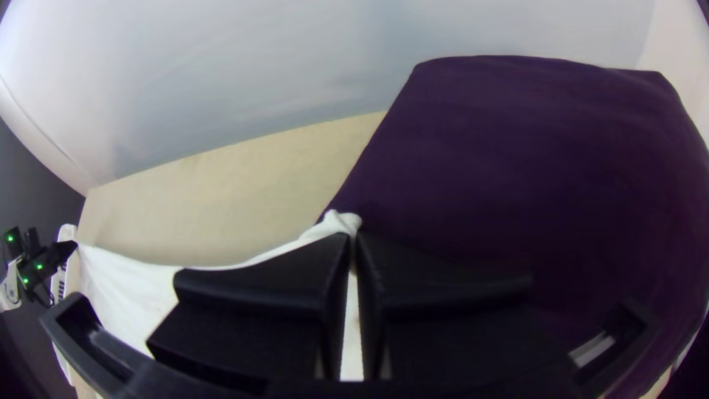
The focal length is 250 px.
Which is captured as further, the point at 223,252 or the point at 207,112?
the point at 207,112

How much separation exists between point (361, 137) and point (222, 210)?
0.585ft

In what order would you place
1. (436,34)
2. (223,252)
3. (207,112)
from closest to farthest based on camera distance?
(223,252), (436,34), (207,112)

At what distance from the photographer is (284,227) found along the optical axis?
233 millimetres

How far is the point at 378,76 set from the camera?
38.1cm

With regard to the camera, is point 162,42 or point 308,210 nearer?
point 308,210

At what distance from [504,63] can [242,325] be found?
18.1 centimetres

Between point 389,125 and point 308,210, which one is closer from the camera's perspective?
point 389,125

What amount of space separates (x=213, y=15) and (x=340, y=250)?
0.369 metres

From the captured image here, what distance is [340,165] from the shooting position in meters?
0.255

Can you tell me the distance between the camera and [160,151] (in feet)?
1.690

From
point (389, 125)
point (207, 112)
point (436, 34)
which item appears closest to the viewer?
point (389, 125)

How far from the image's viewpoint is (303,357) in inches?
1.18

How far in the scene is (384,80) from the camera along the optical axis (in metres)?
0.388

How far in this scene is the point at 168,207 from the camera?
290mm

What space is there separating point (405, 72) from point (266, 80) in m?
0.225

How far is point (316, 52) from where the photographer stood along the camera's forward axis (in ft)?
1.126

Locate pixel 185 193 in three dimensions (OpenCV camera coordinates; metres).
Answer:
(-0.233, 0.034, 0.293)

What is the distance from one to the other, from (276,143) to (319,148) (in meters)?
0.060

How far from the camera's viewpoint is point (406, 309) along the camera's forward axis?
3.7cm

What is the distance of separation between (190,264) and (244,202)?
103 mm

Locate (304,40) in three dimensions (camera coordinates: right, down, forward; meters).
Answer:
(-0.072, -0.184, 0.324)

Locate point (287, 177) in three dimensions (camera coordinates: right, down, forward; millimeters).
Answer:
(-72, 9, 263)
